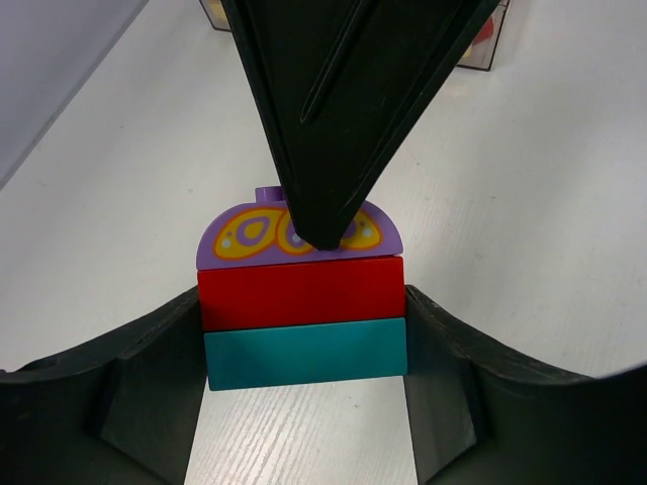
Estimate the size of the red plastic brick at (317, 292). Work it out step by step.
Actual size ~ 6.2 cm
Edge pixels: (200, 301), (404, 286)
Apparent size = sqrt((404 - 200)**2 + (301 - 286)**2) = 205 px
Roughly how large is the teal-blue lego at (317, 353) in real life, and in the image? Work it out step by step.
Actual size ~ 6.2 cm
Edge pixels: (207, 362), (406, 346)
Apparent size = sqrt((406 - 207)**2 + (362 - 346)**2) = 200 px
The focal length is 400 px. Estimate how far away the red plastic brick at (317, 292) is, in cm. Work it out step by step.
Depth = focal length * actual size / apparent size = 400 * 6.2 / 205 = 12.1 cm
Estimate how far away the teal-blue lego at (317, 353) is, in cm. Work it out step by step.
Depth = focal length * actual size / apparent size = 400 * 6.2 / 200 = 12.4 cm
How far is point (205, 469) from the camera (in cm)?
27.9
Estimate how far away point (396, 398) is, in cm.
27.4
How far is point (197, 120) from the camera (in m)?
0.410
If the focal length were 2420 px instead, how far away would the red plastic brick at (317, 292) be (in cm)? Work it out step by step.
Depth = focal length * actual size / apparent size = 2420 * 6.2 / 205 = 73.2 cm
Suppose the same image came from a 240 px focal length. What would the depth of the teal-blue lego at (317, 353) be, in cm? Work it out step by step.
Depth = focal length * actual size / apparent size = 240 * 6.2 / 200 = 7.4 cm
